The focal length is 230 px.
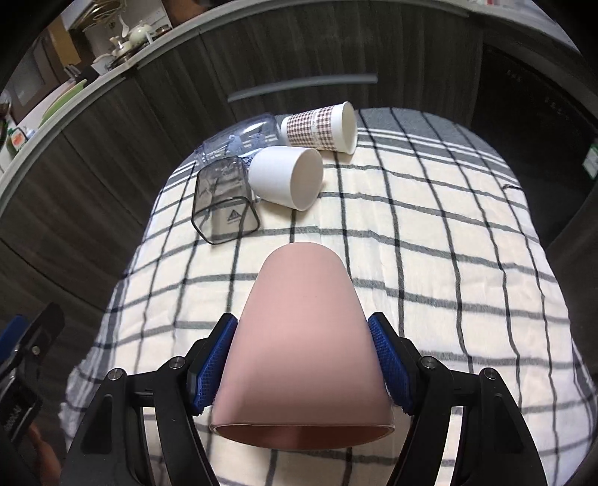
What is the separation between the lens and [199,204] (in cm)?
22.5

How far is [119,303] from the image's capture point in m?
0.245

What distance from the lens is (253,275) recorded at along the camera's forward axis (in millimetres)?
229

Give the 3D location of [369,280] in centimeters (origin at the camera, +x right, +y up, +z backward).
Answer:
(6.1, -2.1, -20.3)

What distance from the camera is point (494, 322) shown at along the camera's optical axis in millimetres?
152

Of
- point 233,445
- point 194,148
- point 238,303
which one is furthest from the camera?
point 194,148

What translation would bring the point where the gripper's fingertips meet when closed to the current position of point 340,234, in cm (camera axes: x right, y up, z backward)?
(3.8, 5.9, -10.5)

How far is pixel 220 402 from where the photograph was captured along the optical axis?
0.234 ft

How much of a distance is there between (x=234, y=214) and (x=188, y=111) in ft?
2.972

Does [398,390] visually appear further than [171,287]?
No

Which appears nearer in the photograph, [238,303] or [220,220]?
[238,303]

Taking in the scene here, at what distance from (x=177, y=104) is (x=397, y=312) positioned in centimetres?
113.5

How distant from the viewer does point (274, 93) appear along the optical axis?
0.733m

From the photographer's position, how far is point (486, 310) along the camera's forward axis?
0.160 metres

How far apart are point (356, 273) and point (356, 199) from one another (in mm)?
93

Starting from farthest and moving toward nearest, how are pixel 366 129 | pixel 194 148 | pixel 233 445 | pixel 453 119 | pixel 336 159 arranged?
pixel 194 148 → pixel 453 119 → pixel 366 129 → pixel 336 159 → pixel 233 445

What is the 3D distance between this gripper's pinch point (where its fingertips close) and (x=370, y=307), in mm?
84

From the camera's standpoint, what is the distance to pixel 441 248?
203 mm

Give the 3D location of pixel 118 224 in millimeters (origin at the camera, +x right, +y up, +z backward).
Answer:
(-732, 128, -695)

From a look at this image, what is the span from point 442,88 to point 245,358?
1011mm

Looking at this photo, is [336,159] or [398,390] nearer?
[398,390]

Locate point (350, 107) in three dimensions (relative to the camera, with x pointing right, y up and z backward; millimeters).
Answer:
(66, 204, -263)

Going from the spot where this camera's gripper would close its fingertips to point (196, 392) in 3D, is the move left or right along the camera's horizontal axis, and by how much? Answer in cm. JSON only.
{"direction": "left", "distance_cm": 3.8}

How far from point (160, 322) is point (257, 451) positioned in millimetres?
172

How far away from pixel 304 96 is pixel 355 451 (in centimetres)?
98.8

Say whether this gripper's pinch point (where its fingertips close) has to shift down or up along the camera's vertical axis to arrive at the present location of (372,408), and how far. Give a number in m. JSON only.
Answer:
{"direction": "down", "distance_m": 0.020}

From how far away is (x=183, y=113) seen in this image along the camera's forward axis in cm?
80.4
